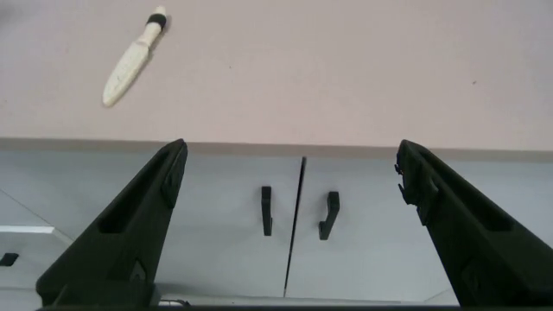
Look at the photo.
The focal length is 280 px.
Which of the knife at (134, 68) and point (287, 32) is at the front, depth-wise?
The knife at (134, 68)
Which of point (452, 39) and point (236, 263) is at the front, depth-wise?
Point (452, 39)
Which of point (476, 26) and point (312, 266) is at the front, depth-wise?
Point (476, 26)
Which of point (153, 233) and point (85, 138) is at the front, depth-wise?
Point (153, 233)
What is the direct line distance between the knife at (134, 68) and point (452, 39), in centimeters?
36.1 centimeters
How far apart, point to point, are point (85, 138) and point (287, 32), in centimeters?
24.0 centimeters
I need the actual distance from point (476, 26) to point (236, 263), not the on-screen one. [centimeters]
53.2 centimeters
